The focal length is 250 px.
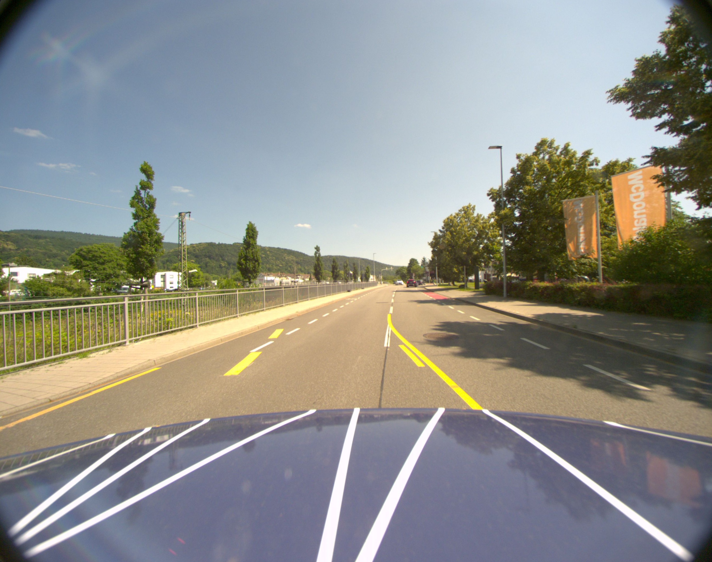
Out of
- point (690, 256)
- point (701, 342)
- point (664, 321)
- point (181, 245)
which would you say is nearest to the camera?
point (701, 342)

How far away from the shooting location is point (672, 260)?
27.7ft

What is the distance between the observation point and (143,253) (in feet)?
28.9

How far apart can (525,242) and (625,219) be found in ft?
16.8

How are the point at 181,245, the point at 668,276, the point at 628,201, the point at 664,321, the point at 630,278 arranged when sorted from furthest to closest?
the point at 181,245
the point at 628,201
the point at 630,278
the point at 668,276
the point at 664,321

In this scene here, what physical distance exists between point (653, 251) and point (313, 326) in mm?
12583

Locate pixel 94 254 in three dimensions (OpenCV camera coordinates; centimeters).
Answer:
(-7359, -826, 7012)

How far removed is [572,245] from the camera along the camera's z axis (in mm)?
14460

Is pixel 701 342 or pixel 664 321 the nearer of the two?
pixel 701 342

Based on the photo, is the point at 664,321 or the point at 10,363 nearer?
the point at 10,363

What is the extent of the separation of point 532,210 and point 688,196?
10.1 meters

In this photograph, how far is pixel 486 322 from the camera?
9.09m

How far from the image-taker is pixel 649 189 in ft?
35.7

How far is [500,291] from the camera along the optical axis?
59.1 feet

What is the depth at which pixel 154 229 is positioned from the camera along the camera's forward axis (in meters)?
9.40

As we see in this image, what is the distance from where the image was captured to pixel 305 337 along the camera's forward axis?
7.80 metres

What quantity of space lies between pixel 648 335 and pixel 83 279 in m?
104

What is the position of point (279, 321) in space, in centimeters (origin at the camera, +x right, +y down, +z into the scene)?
(-340, 163, 1094)

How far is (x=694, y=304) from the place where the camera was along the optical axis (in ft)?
21.3

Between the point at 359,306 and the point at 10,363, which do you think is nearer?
the point at 10,363

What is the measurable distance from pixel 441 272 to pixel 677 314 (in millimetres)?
43438

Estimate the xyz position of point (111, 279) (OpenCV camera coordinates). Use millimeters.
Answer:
(-70808, -1224, 72090)

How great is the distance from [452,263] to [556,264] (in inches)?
620
